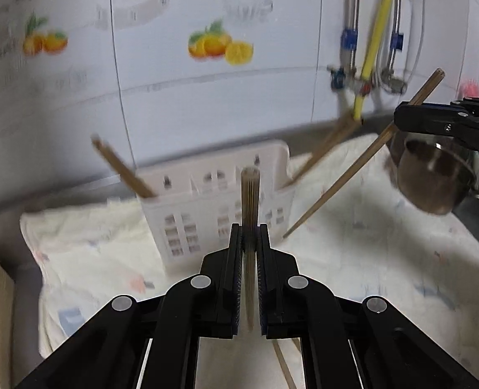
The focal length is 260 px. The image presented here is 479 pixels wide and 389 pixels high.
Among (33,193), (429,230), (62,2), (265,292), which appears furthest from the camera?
(429,230)

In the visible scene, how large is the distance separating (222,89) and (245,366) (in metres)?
0.369

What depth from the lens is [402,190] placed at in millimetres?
454

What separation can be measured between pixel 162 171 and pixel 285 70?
10.06 inches

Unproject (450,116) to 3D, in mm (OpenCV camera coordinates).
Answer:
(130, -44, 112)

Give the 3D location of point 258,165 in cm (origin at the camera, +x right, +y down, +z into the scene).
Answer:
(2.6, -4.0, 35.0)

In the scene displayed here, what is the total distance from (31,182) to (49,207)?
0.171ft

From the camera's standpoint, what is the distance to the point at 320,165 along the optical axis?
1.593 ft

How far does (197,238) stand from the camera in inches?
11.89

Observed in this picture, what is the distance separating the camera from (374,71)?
43.8 centimetres

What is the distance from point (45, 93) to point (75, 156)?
0.103 metres

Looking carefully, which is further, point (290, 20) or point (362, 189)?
point (362, 189)

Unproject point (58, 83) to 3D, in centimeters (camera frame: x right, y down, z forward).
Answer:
(-23.5, -13.3, 24.2)

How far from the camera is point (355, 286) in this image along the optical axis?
0.313 m

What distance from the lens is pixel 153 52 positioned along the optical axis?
11.00 inches

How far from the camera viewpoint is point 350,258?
35.5 centimetres

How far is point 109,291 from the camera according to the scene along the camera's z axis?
30.5 cm

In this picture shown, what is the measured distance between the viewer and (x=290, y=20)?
327 mm

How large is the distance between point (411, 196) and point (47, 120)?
2.085 feet

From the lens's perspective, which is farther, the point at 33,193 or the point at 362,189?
the point at 362,189

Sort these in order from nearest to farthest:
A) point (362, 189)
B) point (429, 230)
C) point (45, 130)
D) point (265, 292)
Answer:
1. point (265, 292)
2. point (45, 130)
3. point (429, 230)
4. point (362, 189)

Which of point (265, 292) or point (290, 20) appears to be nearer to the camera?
point (265, 292)

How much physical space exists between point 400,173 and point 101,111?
1.812 ft
